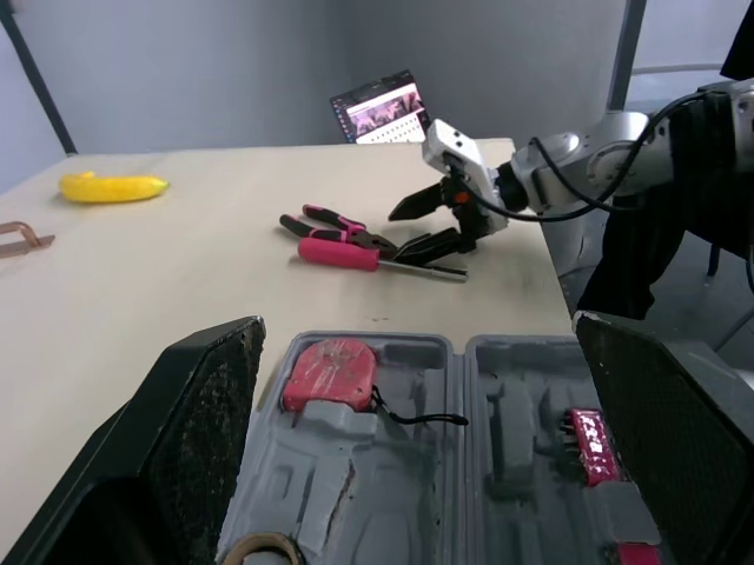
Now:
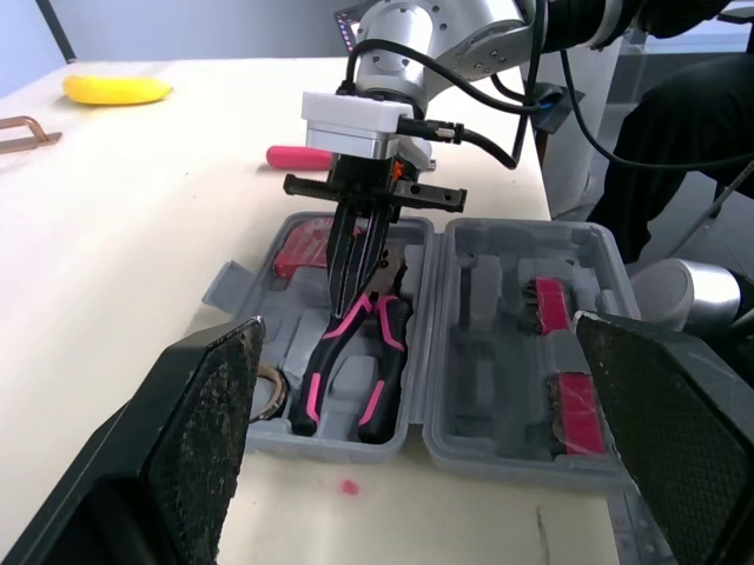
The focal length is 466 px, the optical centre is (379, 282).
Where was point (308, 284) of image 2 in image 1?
[320, 422]
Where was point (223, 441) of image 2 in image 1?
on the gripper
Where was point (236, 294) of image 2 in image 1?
hidden
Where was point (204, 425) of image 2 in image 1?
on the gripper
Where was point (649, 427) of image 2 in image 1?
on the gripper
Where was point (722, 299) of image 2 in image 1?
out of view
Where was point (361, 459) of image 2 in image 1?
out of view
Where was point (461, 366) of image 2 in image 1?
[501, 529]
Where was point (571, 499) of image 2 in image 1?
out of view
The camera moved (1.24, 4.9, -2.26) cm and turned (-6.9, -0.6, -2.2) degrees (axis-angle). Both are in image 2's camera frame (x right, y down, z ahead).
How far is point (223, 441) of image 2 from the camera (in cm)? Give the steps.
In image 1: it moves with the camera, so can't triangulate
Estimated depth ≈ 7.6 cm
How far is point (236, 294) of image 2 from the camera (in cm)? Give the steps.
In image 1: hidden, so can't triangulate
Estimated depth ≈ 30.5 cm
